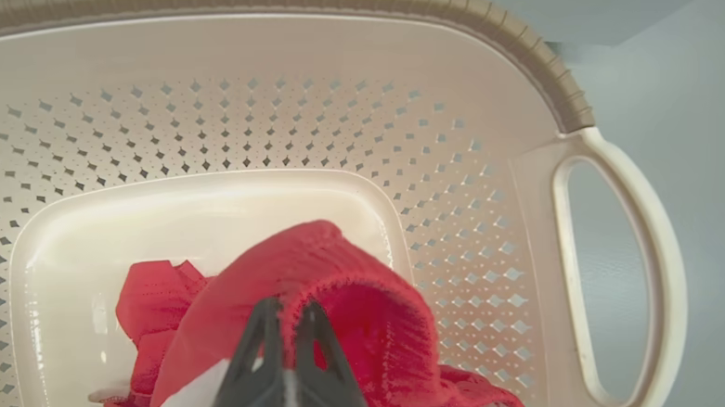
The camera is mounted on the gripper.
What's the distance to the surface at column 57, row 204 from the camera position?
227 mm
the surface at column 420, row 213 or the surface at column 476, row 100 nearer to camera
The surface at column 476, row 100
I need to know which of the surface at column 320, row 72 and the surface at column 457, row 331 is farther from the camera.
The surface at column 457, row 331
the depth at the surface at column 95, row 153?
204 mm
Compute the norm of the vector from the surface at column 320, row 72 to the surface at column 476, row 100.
65 mm
